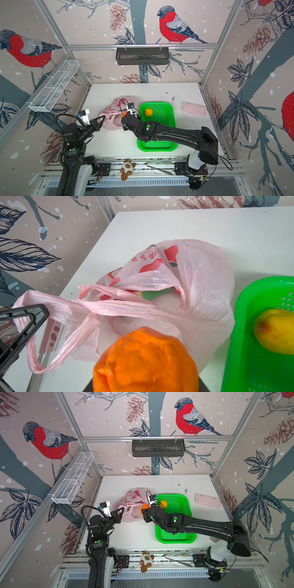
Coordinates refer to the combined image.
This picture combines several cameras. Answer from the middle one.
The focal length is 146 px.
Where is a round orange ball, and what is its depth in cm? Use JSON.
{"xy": [145, 377], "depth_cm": 6.7}
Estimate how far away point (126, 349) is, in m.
0.078
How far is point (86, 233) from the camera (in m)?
0.637
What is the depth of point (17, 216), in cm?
42.9
